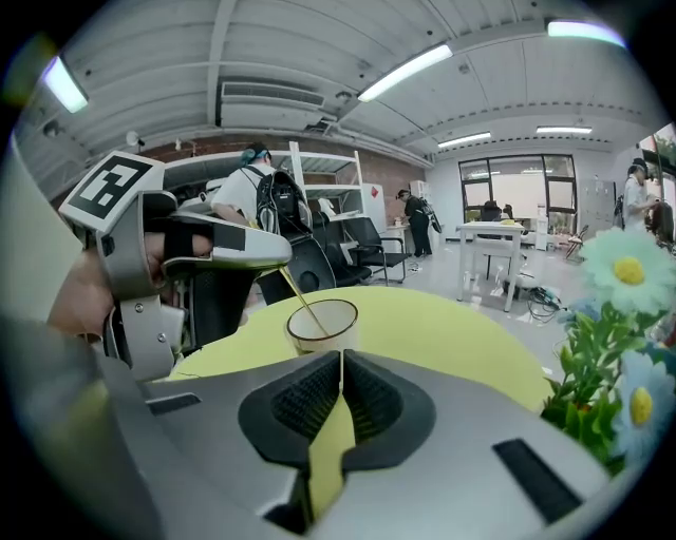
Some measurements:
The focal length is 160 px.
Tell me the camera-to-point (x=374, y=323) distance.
approximately 33 cm

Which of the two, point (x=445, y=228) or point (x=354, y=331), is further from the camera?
point (x=445, y=228)

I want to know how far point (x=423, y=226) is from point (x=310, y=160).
approximately 267 cm

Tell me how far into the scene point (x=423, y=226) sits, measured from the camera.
approximately 328 cm

